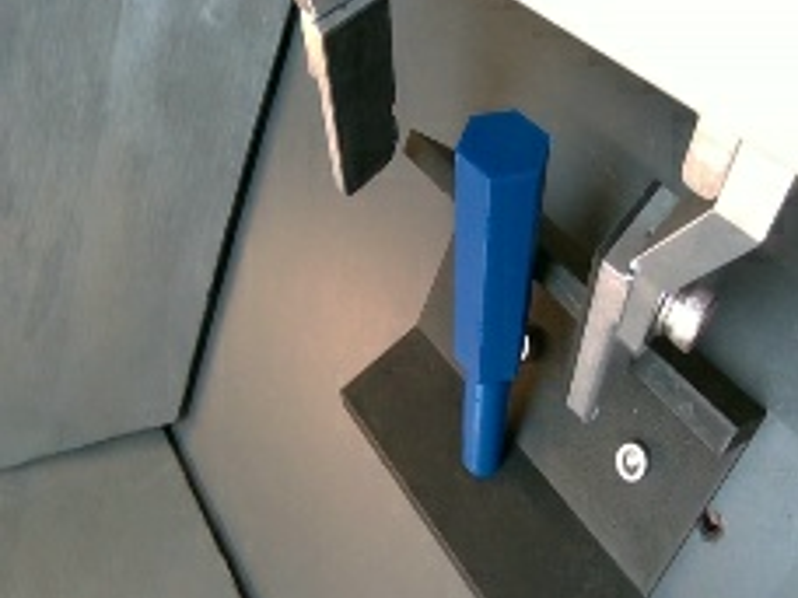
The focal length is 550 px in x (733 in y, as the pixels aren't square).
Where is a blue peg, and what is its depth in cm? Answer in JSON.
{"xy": [498, 159], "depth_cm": 12.3}
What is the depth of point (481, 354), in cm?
15.4
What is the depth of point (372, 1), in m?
0.140
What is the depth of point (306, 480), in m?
0.294
